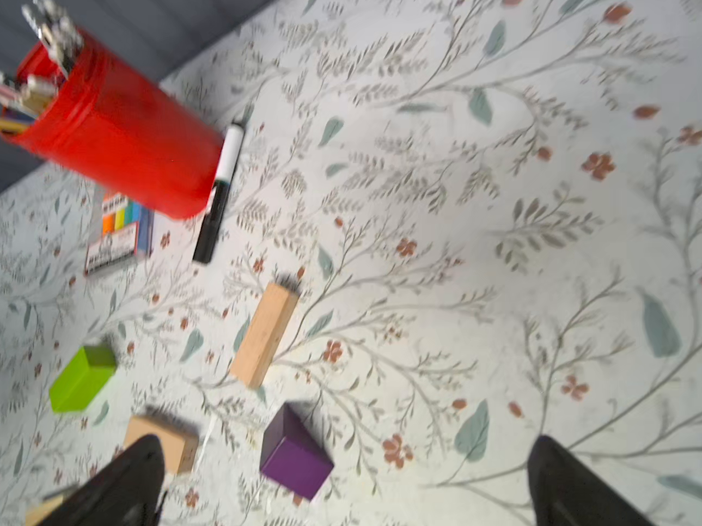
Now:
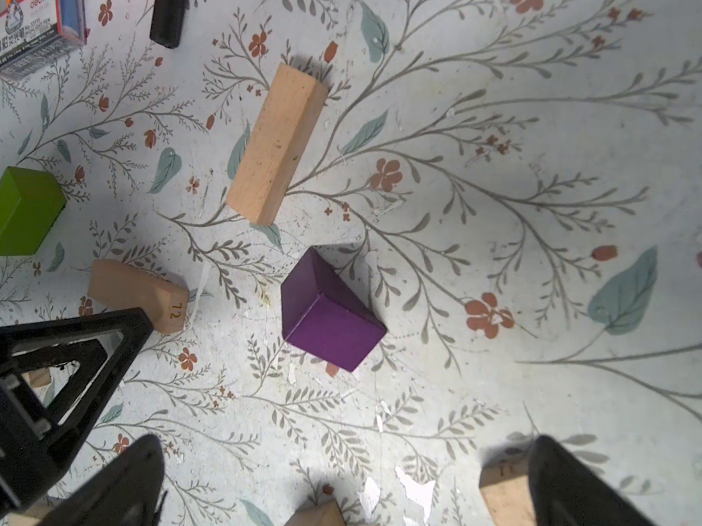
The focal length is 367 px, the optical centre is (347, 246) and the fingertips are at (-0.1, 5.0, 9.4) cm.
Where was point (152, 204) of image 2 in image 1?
[180, 370]
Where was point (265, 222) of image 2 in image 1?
[255, 384]
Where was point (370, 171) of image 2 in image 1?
[323, 348]
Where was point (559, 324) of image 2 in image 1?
[439, 455]
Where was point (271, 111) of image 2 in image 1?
[262, 309]
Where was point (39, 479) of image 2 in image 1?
out of view
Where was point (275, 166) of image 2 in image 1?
[263, 346]
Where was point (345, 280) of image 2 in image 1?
[306, 427]
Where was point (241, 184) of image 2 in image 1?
[241, 357]
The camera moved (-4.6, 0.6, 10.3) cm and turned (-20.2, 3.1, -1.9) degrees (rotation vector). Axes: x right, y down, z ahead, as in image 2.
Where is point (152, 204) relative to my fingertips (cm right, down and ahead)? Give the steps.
Same point in image 1: (180, 370)
Lens distortion: small, but non-square pixels can throw off triangulation
Depth by eye: about 24.3 cm
Right of the camera: about -12.9 cm
Down from the camera: about -2.6 cm
Offset = (right, down, depth) - fingertips = (-12.9, -2.6, 24.3) - (-0.1, 5.0, 9.4) = (-12.8, -7.6, 14.9) cm
Between the fingers? no
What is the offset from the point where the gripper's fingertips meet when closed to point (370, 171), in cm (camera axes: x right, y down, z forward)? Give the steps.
Same point in image 1: (323, 348)
Lens distortion: small
Without the rotation = (323, 348) rotated by (20.2, -3.1, 1.9) degrees = (303, 215)
Shift in x = 303 - 370 = -67 px
Pixels from centre = 303 - 347 = -44 px
Depth = (focal length * move right - pixels from centre * move ahead) / shift = (367 * (-4.6) - (-44) * 10.3) / (-67) = (-1688.2 - (-453.2)) / (-67) = -1235 / (-67) = 18.4 cm
Right of the camera: about 1.1 cm
Down from the camera: about -3.5 cm
Offset = (right, down, depth) - fingertips = (1.1, -3.5, 18.4) - (-0.1, 5.0, 9.4) = (1.2, -8.5, 9.0) cm
Between the fingers? no
